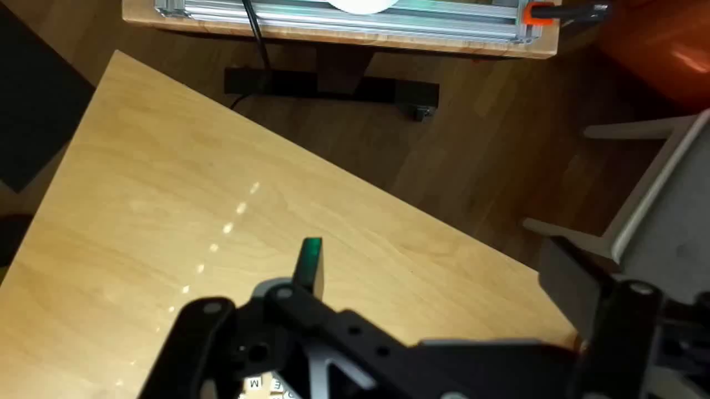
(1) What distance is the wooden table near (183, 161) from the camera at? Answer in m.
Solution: about 0.568 meters
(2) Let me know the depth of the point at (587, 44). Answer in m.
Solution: about 1.425 meters
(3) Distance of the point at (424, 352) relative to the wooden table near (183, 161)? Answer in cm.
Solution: about 55.5 centimeters
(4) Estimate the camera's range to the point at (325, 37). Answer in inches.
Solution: about 24.4 inches
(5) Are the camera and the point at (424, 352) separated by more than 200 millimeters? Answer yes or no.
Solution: no
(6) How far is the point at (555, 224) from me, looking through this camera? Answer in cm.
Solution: about 148.1 centimeters
